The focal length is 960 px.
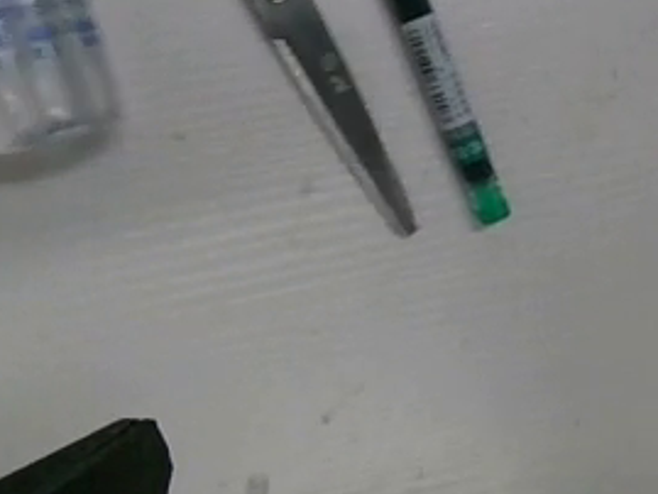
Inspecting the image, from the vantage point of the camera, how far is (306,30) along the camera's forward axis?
0.253 meters

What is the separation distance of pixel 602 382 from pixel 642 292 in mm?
31

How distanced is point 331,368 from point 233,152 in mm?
63

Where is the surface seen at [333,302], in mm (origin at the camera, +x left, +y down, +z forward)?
(-2, 15, 264)

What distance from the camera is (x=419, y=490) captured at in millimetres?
276

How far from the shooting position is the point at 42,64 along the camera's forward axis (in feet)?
0.721

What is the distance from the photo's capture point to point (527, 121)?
272mm

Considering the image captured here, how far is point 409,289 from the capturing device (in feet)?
0.883

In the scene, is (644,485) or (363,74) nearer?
(363,74)

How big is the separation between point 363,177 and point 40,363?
9.4 cm

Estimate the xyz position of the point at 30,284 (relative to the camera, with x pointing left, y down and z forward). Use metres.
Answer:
(0.071, 0.010, 0.248)

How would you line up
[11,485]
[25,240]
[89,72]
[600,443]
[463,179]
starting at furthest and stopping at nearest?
[600,443]
[463,179]
[25,240]
[89,72]
[11,485]

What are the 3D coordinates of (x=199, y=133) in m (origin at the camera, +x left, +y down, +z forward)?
(0.031, -0.028, 0.253)

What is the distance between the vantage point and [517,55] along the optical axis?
0.882 ft

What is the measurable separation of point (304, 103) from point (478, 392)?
9.6 centimetres

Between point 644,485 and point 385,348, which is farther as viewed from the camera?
point 644,485

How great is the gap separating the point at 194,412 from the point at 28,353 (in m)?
0.043

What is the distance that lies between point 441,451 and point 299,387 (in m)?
0.047

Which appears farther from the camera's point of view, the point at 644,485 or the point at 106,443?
the point at 644,485

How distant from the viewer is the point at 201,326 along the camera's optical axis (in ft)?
0.845

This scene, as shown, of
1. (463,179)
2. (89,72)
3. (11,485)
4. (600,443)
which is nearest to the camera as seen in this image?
(11,485)

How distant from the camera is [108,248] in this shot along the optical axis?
25.1cm

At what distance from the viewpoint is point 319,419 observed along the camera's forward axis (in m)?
0.267
